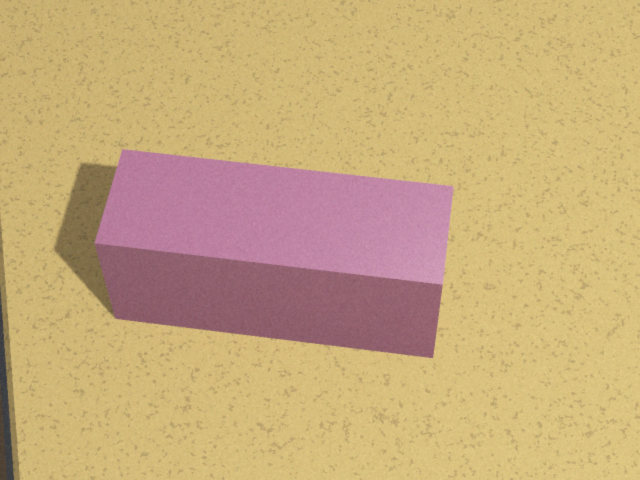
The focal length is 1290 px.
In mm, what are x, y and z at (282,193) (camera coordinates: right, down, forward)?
(-11, -13, 367)

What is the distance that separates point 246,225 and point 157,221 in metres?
0.025

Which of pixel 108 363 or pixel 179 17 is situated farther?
pixel 179 17

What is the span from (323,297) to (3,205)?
0.119 metres

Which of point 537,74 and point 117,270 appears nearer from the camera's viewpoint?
point 117,270

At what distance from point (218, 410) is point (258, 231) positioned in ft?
0.182

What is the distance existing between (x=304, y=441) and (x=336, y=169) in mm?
98

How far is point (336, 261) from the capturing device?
1.162 feet

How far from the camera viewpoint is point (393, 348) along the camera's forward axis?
1.255 feet

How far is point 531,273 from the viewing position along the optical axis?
1.313 feet

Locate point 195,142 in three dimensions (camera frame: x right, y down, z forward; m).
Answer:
(-0.042, -0.033, 0.431)

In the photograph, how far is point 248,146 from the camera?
1.409 ft

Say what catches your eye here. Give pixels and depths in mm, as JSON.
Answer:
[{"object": "block", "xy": [276, 252], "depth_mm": 356}]

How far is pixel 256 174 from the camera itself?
14.62 inches

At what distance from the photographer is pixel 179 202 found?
36.6 cm

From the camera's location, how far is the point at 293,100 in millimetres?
440

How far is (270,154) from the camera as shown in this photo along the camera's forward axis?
1.402ft

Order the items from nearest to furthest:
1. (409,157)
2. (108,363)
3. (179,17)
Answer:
(108,363) < (409,157) < (179,17)
